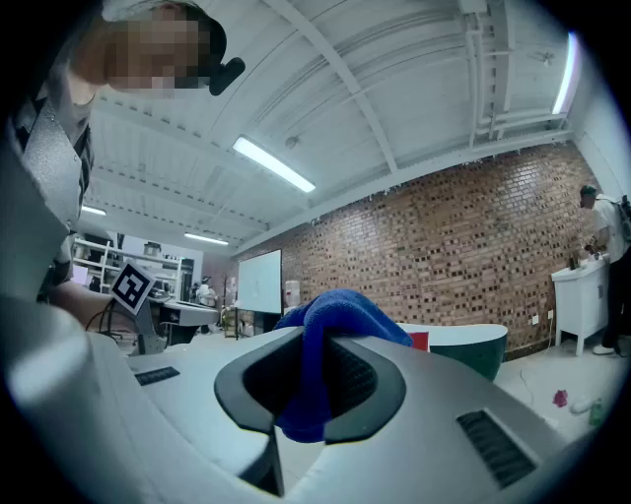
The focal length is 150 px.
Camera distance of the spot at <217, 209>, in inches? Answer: 131.9 in
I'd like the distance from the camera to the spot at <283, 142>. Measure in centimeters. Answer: 189.7 cm
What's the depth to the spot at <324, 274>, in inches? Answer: 106.2 in
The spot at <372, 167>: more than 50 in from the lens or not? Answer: yep
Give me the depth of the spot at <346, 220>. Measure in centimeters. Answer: 263.6 cm
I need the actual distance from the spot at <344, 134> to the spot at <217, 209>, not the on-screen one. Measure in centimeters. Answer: 331.4 cm
